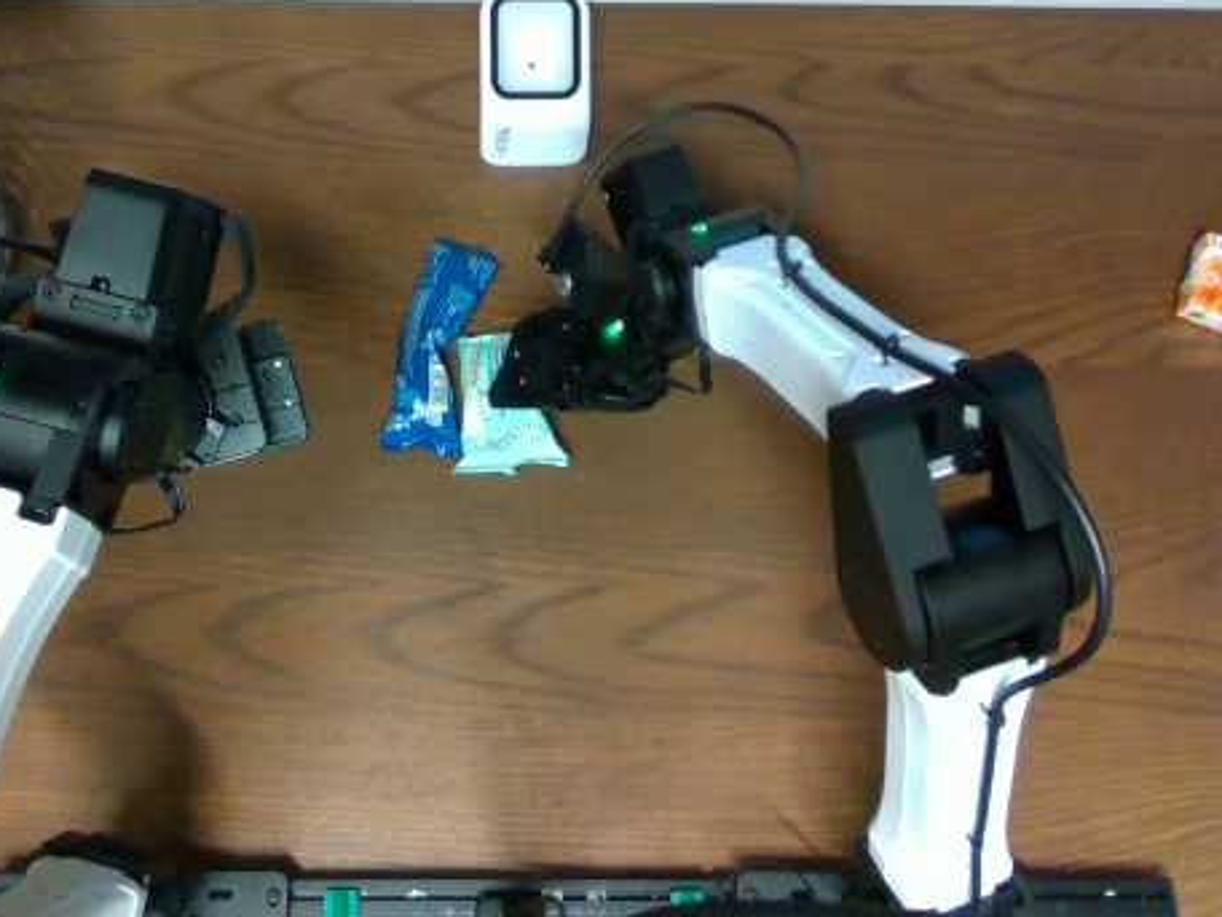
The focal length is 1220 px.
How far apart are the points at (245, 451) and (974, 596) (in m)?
0.345
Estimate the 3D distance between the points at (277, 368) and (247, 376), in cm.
2.4
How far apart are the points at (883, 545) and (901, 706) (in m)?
0.126
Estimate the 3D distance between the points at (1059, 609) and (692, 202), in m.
0.347
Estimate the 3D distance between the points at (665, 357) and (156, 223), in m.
0.434
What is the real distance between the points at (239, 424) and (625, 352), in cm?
31.3
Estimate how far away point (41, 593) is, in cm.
43.3
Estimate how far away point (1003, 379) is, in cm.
52.7
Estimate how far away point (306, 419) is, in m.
0.631
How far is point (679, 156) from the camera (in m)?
0.783
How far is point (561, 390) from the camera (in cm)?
83.8
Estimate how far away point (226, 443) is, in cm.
61.3
